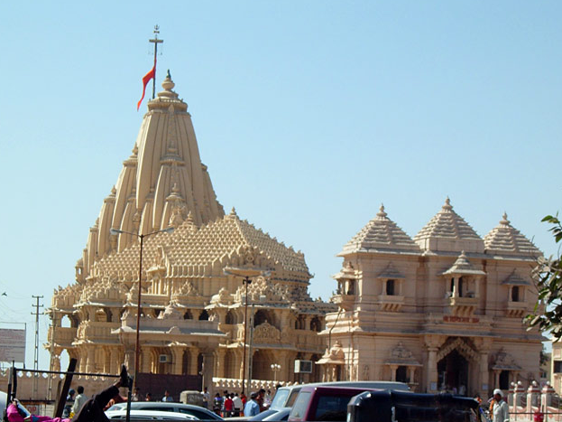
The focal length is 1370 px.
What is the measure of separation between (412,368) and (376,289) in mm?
4464

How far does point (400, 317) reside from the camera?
71422 millimetres

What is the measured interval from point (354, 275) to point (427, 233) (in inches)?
196

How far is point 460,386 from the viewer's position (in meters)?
72.0

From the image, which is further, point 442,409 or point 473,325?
point 473,325

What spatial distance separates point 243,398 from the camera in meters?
44.3

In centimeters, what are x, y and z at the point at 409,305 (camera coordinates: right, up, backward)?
(680, -500, -7224)

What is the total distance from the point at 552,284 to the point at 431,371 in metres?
50.1

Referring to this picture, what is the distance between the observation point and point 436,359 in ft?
232

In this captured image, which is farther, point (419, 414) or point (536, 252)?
point (536, 252)

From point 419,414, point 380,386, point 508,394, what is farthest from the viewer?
point 508,394

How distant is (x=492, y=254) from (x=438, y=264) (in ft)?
9.91

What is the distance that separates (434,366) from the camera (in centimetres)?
7042

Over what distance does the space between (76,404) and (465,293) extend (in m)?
43.6

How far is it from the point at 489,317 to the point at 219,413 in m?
38.4

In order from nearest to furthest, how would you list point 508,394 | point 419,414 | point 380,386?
1. point 419,414
2. point 380,386
3. point 508,394

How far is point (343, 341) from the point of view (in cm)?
7242

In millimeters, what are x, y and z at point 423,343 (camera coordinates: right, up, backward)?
(7389, -6874, -70981)

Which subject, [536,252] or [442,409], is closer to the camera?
[442,409]

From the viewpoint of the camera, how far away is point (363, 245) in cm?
7131

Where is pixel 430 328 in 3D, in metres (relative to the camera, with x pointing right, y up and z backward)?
(7.69, -6.02, -70.30)

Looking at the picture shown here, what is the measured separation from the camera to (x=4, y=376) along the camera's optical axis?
71250 millimetres

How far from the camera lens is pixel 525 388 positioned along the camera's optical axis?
6991 centimetres
